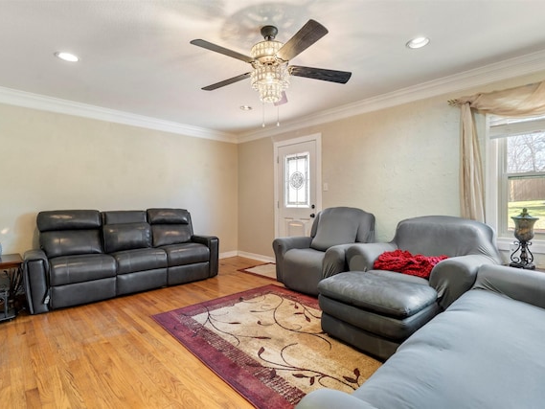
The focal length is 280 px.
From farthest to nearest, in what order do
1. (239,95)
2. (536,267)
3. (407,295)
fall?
(239,95)
(536,267)
(407,295)

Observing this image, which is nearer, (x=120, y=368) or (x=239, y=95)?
(x=120, y=368)

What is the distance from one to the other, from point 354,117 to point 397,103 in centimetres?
58

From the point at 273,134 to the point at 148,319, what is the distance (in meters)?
3.55

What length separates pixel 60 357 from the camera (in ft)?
6.55

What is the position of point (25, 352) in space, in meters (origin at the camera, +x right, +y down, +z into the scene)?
(-1.85, 1.11, 2.06)

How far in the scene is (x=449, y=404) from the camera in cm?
86

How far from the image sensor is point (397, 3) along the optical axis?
1.84 m

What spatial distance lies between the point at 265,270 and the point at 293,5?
3.54 metres

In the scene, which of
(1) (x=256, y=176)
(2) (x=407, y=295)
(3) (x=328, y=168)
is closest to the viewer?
(2) (x=407, y=295)

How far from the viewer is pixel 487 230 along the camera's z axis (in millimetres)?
2662

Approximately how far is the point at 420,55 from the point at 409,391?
2704mm

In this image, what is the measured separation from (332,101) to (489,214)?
7.32 ft

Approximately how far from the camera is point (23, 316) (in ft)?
8.95

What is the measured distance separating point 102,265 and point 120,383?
1785 millimetres

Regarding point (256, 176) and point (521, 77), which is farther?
point (256, 176)

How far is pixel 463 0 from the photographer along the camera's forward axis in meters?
1.83

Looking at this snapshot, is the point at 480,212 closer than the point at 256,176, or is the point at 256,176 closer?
the point at 480,212

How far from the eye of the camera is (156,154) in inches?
180

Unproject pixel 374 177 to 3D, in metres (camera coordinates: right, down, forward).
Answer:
(1.35, -0.36, 3.69)

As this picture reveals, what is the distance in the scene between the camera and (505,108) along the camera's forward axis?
2.66 m

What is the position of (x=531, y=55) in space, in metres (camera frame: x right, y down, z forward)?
(2.37, -1.37, 2.54)

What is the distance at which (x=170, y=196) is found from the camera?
4748 mm
